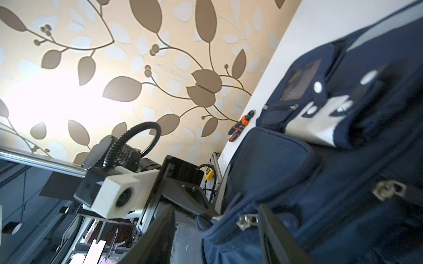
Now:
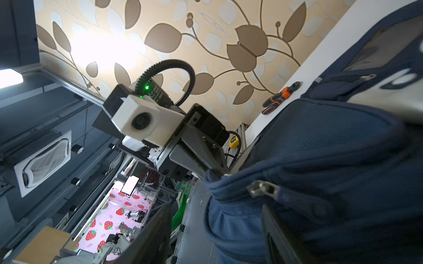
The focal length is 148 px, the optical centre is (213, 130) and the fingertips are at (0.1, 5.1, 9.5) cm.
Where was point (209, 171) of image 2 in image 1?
[198, 218]
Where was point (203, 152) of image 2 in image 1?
[187, 201]
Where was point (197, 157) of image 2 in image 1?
[183, 208]
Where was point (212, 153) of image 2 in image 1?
[194, 197]
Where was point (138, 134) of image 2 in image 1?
[121, 210]
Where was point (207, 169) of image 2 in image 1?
[195, 216]
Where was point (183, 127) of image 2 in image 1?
[161, 182]
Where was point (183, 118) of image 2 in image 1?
[158, 173]
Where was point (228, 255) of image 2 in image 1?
out of view
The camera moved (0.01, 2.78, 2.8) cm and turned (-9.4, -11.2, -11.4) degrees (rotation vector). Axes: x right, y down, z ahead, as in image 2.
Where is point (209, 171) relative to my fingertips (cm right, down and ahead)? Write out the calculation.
In image 1: (198, 218)
Lens distortion: small, but non-square pixels can throw off triangulation
Depth by eye ≈ 16.5 cm
Right of the camera ≈ -0.4 cm
Down from the camera ≈ 4.3 cm
From the fingertips = (right, down, depth) - fingertips = (-0.4, 4.3, 16.5) - (0.1, 5.1, 9.5) = (-0.5, -0.8, 7.0) cm
Is that point where the fingertips would close? no
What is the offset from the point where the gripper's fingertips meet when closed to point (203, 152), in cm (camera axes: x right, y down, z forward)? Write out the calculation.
In image 1: (187, 201)
Lens distortion: small, but non-square pixels can throw off triangulation
Depth by eye ≈ 18.1 cm
Right of the camera ≈ -1.2 cm
Down from the camera ≈ 2.5 cm
From the fingertips = (right, down, depth) - fingertips = (-1.2, 2.5, 18.1) - (0.1, 5.1, 9.5) = (-1.3, -2.6, 8.6) cm
Is that point where the fingertips would close? no
